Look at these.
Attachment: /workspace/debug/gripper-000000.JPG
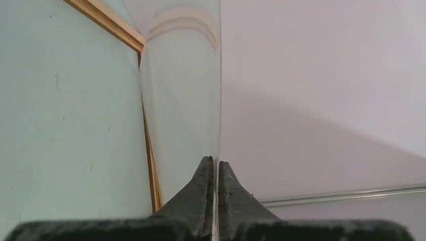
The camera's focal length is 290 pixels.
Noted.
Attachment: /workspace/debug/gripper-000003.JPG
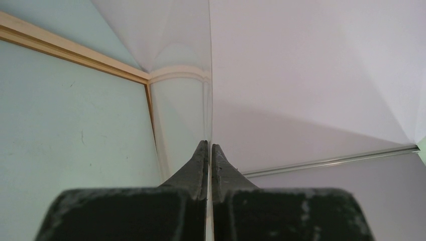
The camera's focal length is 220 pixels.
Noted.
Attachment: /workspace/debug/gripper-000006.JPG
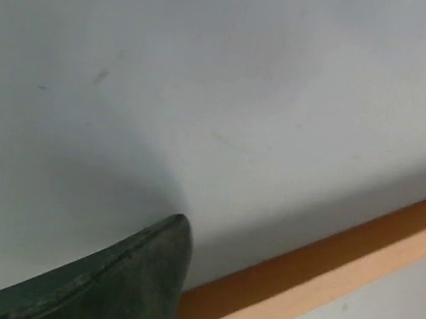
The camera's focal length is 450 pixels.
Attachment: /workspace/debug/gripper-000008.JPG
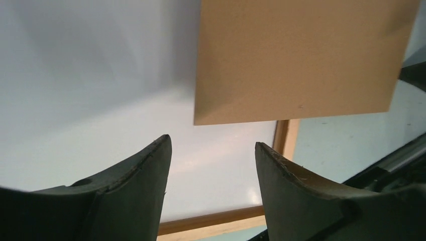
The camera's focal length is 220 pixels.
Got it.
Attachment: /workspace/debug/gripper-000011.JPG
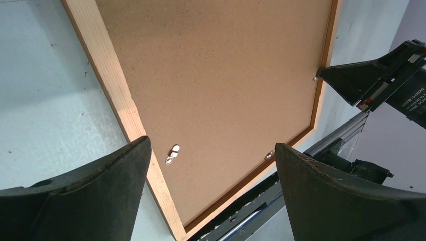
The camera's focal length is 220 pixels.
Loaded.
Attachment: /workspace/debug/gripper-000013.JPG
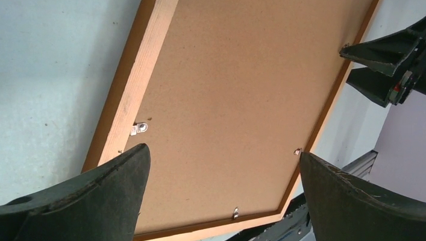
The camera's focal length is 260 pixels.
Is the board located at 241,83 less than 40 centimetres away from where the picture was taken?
Yes

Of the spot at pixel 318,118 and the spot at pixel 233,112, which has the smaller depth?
spot at pixel 233,112

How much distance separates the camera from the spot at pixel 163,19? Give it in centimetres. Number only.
17.7

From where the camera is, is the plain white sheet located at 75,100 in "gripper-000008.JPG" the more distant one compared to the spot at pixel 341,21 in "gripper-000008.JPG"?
No

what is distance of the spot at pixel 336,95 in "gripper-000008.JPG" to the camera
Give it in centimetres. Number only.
25.0

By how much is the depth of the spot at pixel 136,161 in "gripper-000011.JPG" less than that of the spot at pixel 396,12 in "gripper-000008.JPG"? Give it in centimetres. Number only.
13.3

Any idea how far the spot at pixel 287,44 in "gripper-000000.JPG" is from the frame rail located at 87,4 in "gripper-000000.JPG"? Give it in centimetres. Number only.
34.3

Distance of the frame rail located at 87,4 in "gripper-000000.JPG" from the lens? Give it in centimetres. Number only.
37.4

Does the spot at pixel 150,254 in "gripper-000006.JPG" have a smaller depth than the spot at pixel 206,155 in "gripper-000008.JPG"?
Yes

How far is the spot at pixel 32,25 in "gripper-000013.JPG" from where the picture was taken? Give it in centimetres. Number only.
14.6

